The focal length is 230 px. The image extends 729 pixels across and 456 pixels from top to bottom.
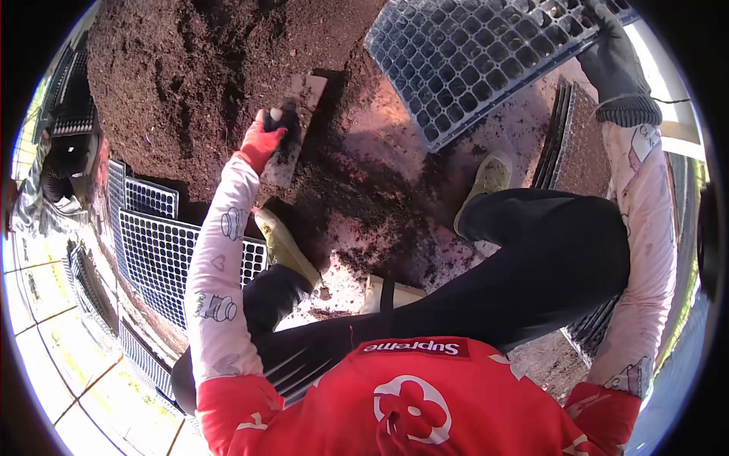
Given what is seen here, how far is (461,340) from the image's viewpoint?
220 millimetres

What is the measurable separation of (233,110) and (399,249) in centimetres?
55.8

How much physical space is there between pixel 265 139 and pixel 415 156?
344 millimetres

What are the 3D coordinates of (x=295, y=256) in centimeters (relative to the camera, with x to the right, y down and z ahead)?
(-15.4, 3.6, 53.9)

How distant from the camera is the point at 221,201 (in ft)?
0.969

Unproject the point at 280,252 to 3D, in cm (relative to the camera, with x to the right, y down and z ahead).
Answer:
(-18.8, 2.6, 52.5)

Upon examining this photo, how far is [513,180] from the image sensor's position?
0.522 metres

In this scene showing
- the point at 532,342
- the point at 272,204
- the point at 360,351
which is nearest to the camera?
the point at 360,351

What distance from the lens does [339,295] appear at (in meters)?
0.644

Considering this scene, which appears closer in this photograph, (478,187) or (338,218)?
(478,187)

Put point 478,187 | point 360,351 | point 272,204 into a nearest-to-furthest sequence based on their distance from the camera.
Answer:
point 360,351 < point 478,187 < point 272,204

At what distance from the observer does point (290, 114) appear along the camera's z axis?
409mm

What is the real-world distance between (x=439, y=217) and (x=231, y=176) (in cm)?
47.3

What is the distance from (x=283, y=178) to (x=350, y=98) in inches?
9.92

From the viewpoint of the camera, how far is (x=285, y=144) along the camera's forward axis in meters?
0.423

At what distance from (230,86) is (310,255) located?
1.627 feet

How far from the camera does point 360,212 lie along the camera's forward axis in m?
0.558

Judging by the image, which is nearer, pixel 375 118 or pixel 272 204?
pixel 375 118

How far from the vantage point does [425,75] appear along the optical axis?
0.263 m

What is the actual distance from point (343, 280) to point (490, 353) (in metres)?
0.472

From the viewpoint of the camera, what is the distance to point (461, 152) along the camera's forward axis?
0.509 meters

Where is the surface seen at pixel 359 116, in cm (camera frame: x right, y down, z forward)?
(-0.2, -29.5, 49.6)
